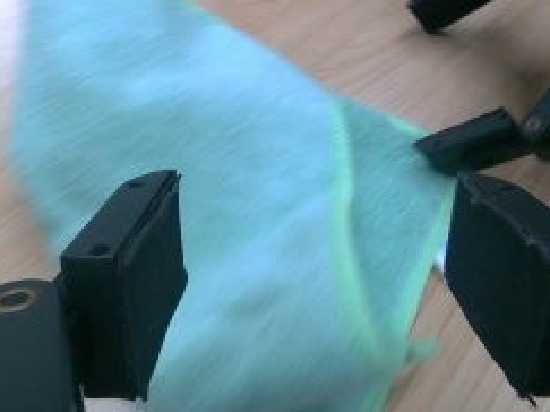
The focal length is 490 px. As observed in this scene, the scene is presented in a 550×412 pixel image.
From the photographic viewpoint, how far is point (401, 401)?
17.2cm

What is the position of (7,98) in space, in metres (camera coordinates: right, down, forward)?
(-0.123, -0.050, 0.229)

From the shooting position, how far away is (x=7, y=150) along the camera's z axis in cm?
21.5

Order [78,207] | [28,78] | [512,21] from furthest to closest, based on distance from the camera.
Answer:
[512,21] > [28,78] > [78,207]

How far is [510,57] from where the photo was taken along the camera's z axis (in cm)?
26.0

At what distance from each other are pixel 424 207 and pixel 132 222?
0.504 ft

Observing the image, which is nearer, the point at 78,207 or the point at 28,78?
the point at 78,207

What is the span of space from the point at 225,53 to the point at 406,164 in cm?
10.3

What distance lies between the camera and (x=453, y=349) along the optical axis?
0.597ft

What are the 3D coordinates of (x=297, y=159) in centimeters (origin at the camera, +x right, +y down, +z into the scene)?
(1.0, -2.0, 21.3)

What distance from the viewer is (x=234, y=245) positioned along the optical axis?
19.5 centimetres

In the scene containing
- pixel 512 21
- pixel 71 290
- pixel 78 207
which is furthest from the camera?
pixel 512 21

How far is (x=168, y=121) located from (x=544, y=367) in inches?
7.05

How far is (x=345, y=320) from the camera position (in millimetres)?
179

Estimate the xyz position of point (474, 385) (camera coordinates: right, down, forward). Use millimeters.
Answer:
(73, 66, 176)

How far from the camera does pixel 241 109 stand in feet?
0.725

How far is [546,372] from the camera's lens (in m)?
0.077

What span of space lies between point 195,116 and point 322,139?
0.057 meters

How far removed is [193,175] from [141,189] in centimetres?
11.1

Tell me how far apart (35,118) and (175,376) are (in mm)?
134

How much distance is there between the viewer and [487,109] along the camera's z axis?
241mm

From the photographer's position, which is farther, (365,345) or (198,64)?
(198,64)
